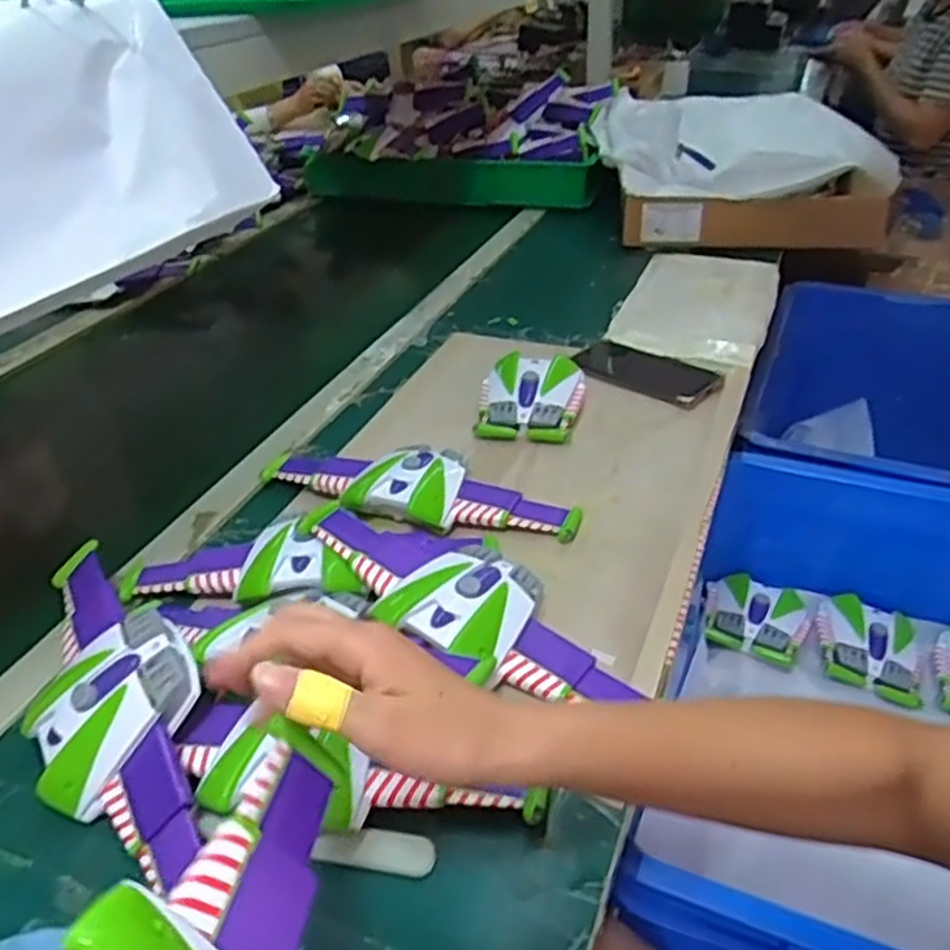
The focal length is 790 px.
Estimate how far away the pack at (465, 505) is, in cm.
69.4
